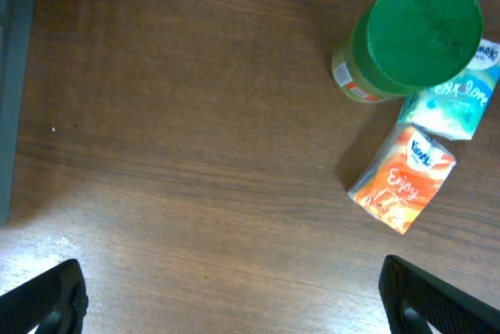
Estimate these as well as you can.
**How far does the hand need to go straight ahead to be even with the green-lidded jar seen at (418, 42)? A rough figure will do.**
Approximately 12 cm.

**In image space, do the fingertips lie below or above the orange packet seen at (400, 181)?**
Below.

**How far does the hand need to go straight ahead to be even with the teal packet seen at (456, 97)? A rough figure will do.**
Approximately 16 cm.

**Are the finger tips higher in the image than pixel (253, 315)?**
Yes.

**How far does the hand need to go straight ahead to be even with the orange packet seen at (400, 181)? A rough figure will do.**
Approximately 14 cm.

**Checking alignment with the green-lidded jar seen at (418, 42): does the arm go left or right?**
Right.

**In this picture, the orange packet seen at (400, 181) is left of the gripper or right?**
Right.

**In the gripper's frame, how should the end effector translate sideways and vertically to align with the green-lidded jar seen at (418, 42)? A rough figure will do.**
11 cm to the right, then 6 cm up.

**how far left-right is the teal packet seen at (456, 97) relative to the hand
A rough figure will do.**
17 cm to the right.

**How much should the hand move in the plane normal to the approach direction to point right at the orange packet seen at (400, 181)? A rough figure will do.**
13 cm to the right, then 4 cm down.

